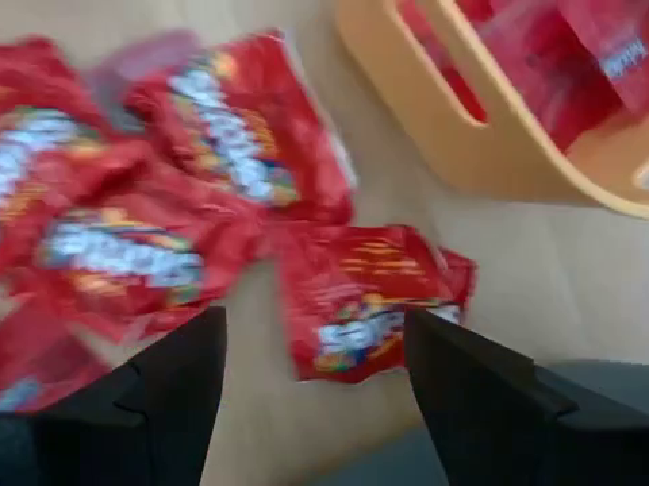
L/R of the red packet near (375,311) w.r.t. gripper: right
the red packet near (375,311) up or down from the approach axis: down
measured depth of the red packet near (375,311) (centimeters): 16.4
